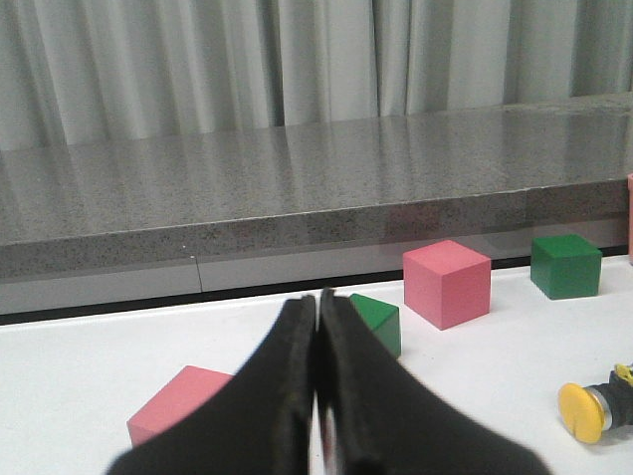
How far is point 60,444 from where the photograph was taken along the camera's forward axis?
0.382 metres

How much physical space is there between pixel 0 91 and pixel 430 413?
1.248 metres

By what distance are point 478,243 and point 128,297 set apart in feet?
1.326

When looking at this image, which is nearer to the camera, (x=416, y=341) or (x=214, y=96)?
(x=416, y=341)

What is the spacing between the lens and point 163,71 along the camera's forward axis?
3.570 ft

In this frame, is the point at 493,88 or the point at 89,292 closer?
the point at 89,292

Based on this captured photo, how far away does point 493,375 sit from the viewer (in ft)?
1.347

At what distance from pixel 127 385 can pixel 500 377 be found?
0.318m

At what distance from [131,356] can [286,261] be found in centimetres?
18.5

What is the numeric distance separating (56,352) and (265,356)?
48.7 cm

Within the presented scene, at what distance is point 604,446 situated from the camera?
0.337 metres

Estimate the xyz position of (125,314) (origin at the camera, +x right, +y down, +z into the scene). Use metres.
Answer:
(-0.214, 0.086, 0.556)

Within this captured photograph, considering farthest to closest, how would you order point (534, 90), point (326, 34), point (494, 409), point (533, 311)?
1. point (534, 90)
2. point (326, 34)
3. point (533, 311)
4. point (494, 409)

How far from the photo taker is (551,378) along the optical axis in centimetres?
40.0

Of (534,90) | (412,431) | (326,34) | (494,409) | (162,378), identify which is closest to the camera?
(412,431)

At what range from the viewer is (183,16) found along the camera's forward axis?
1003 millimetres

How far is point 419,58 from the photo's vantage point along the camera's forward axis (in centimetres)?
106.6

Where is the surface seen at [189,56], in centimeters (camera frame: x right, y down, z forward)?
(-27.2, -38.8, 103.4)

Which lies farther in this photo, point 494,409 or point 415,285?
point 415,285

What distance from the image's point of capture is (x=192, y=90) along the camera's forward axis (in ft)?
3.538

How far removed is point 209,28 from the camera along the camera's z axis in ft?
3.380

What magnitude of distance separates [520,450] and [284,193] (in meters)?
0.554

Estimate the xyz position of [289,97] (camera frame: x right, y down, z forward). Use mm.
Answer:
(-61, -315, 1084)
